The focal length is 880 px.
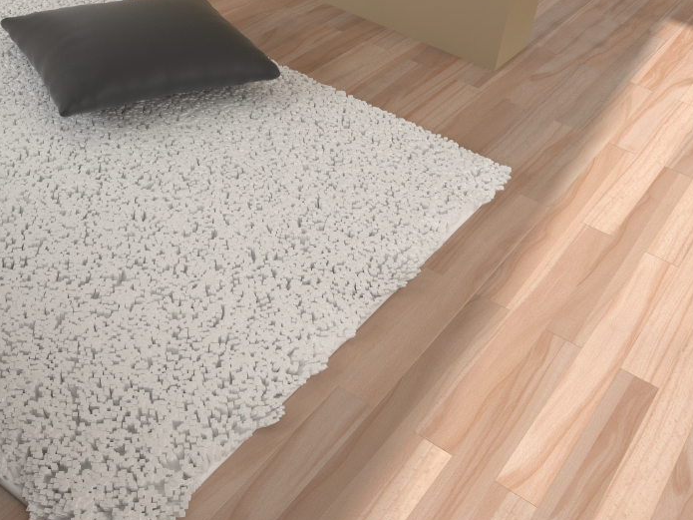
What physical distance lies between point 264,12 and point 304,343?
1533 mm

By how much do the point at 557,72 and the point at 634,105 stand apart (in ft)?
0.89

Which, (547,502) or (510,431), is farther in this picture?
(510,431)

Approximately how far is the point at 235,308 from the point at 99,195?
0.50 m

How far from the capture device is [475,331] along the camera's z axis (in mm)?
1873

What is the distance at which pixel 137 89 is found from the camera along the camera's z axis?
218 centimetres

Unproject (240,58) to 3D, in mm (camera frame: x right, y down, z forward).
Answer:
(-281, -535, 2301)

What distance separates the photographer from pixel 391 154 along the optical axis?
2.28 m

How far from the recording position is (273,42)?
275cm

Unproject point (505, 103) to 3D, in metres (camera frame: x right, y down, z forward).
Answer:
(0.48, -0.47, 2.62)

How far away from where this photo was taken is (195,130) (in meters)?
2.27

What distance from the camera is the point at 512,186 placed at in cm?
229

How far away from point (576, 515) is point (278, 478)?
1.71ft

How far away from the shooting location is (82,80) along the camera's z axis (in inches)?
83.7

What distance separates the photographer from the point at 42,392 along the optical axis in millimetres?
1600

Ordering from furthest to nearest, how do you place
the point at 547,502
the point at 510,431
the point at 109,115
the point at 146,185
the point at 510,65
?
the point at 510,65
the point at 109,115
the point at 146,185
the point at 510,431
the point at 547,502

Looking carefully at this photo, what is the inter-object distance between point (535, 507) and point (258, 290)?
69 centimetres

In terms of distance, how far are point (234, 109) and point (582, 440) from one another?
1.26 meters

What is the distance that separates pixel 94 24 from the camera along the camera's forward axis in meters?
2.26

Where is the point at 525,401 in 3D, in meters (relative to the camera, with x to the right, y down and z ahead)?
(0.35, 0.28, 1.74)

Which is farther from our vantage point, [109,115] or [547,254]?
[109,115]

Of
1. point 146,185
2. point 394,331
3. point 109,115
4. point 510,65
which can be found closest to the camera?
point 394,331
